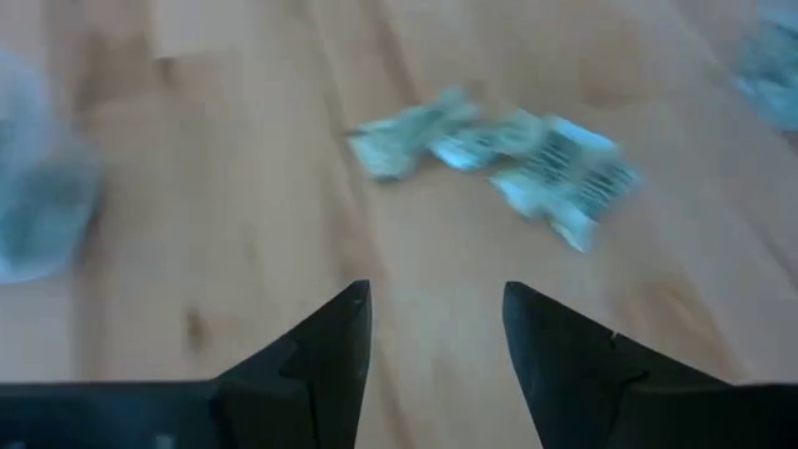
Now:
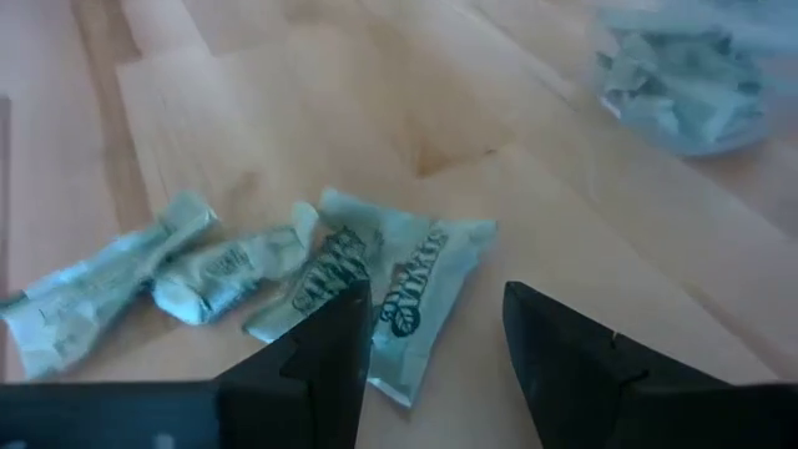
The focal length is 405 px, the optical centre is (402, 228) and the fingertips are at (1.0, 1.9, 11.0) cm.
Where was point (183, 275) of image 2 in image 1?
[459, 139]
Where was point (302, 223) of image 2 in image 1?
[531, 127]
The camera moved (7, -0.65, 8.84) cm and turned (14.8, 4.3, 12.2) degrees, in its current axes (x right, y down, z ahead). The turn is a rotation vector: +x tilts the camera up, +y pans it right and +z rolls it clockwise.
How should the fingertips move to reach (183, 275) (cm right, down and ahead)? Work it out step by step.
In image 1: (459, 139)
Lens distortion: small
Without the rotation = (459, 139) rotated by (-14.8, -4.3, -12.2) degrees = (419, 238)
Parallax in x = 419 - 183 = 236 px
Pixels from centre = 419 - 402 = 17 px
Depth = (focal length * move right - pixels from centre * move ahead) / parallax = (405 * 7 - 17 * 8.84) / 236 = (2835 - 150.28) / 236 = 2684.72 / 236 = 11.4 cm
Right of the camera = (x - centre x) * depth / focal length = (183 - 402) * 11.4 / 405 = -6.2 cm
Down from the camera = (y - centre y) * depth / focal length = (275 - 228) * 11.4 / 405 = 1.3 cm
Offset = (right, down, depth) - fingertips = (-6.2, 1.3, 11.4) - (1.0, 1.9, 11.0) = (-7.2, -0.6, 0.4) cm
Between the fingers? no
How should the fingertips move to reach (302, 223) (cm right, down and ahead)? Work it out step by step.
In image 1: (531, 127)
Lens distortion: small
Without the rotation = (531, 127) rotated by (-14.8, -4.3, -12.2) degrees = (482, 214)
Parallax in x = 482 - 302 = 180 px
Pixels from centre = 482 - 402 = 80 px
Depth = (focal length * move right - pixels from centre * move ahead) / parallax = (405 * 7 - 80 * 8.84) / 180 = (2835 - 707.2) / 180 = 2127.8 / 180 = 11.8 cm
Right of the camera = (x - centre x) * depth / focal length = (302 - 402) * 11.8 / 405 = -2.9 cm
Down from the camera = (y - centre y) * depth / focal length = (223 - 228) * 11.8 / 405 = -0.1 cm
Offset = (right, down, depth) - fingertips = (-2.9, -0.1, 11.8) - (1.0, 1.9, 11.0) = (-3.9, -2.0, 0.8) cm
Between the fingers? maybe
